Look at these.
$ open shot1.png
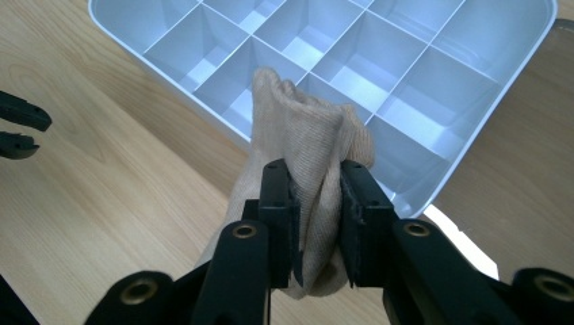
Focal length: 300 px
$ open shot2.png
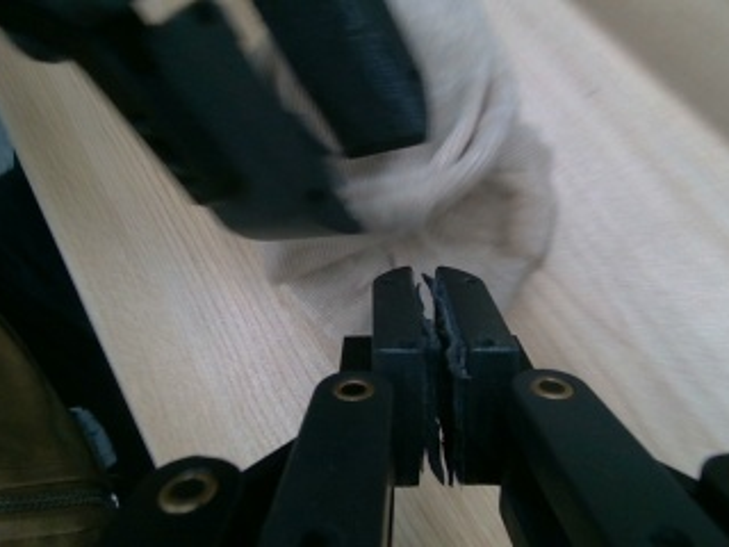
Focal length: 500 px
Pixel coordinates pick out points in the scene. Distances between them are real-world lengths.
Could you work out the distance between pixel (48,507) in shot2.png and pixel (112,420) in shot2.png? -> Roughly 44 mm in a straight line.
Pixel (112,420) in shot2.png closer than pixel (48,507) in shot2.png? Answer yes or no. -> no
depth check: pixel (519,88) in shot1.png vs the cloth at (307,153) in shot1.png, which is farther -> Pixel (519,88) in shot1.png.
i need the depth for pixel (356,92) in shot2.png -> Its depth is about 83 mm.
